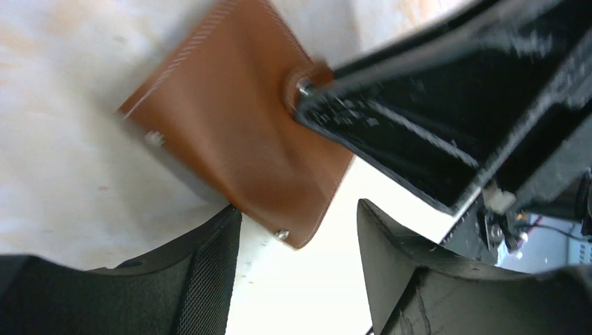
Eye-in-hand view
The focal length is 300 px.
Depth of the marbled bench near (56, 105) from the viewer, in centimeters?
10.4 centimeters
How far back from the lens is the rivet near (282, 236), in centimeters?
15.4 centimeters
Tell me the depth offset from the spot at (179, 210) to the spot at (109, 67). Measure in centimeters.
-2.4 centimeters
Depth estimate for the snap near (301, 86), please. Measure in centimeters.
14.2 centimeters
